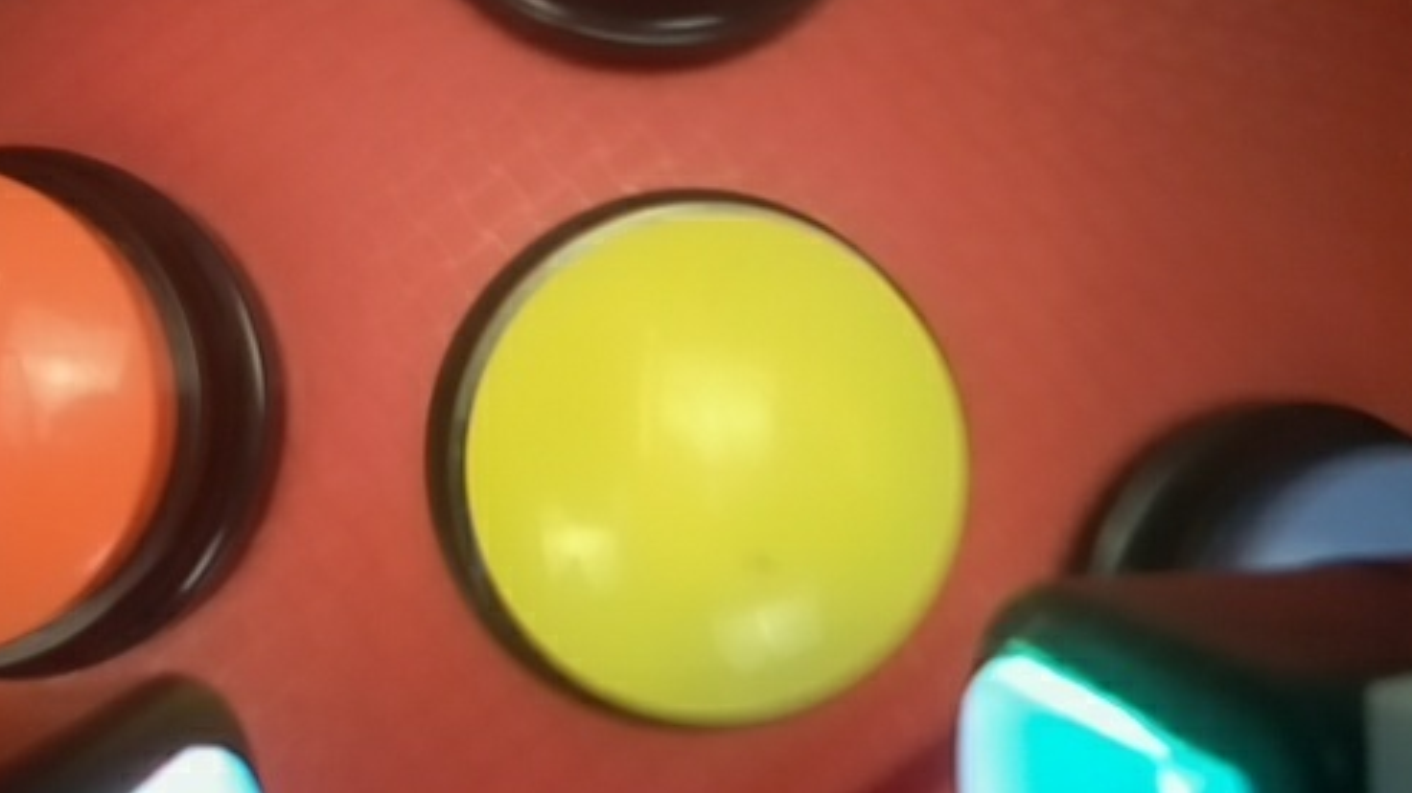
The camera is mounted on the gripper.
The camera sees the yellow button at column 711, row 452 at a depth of 12.9 cm.
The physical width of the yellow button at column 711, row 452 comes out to 7.9 cm.
